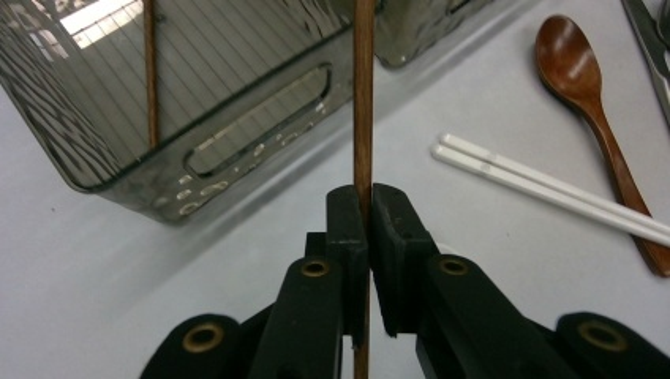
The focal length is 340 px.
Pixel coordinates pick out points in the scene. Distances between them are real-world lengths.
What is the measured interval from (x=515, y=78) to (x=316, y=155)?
0.506 feet

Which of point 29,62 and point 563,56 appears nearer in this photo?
point 29,62

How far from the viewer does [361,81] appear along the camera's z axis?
86 mm

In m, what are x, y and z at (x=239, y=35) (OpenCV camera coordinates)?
(-0.066, -0.107, 0.237)

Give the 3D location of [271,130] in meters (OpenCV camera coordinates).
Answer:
(-0.034, -0.032, 0.184)

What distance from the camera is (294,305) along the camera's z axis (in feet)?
0.197

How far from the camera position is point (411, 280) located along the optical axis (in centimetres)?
7.4

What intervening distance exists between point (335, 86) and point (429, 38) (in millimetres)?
82

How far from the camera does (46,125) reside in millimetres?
140

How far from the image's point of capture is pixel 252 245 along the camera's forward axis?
7.75 inches

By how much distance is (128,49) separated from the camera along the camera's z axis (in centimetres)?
22.7

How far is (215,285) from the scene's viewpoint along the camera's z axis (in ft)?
0.621

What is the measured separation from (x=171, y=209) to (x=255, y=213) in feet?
0.149

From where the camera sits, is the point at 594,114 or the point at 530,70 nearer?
the point at 594,114

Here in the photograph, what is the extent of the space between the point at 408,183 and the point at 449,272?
0.488ft

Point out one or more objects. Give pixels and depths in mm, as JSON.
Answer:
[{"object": "brown chopstick", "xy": [364, 101], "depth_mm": 86}]

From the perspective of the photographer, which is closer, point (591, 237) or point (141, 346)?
point (141, 346)

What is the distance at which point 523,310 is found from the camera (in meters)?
0.196
